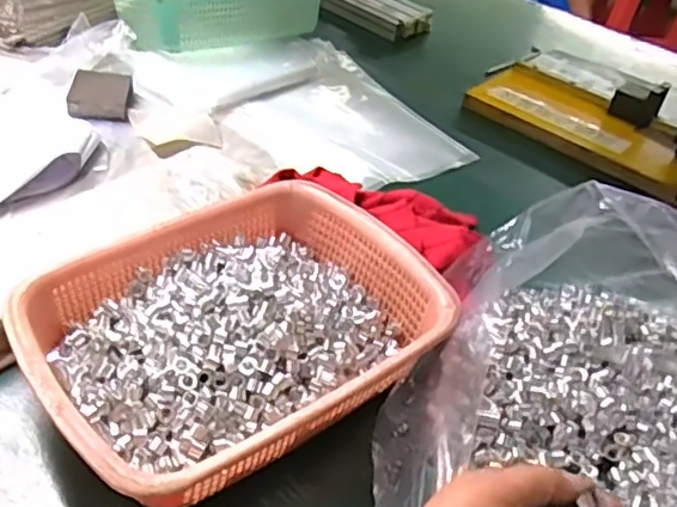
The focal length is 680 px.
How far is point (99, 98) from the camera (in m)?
0.84
